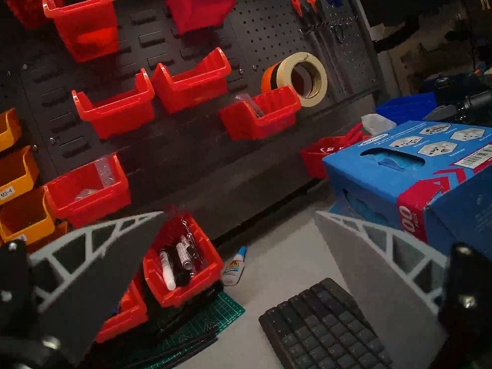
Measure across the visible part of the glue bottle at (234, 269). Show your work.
True span ≈ 7.7 cm
Edges: (224, 285), (244, 255)
Span in the image = √((244 - 224)² + (285 - 255)²) = 36 px
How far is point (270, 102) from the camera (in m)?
0.49
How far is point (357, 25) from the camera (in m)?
0.73
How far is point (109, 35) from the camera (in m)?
0.36
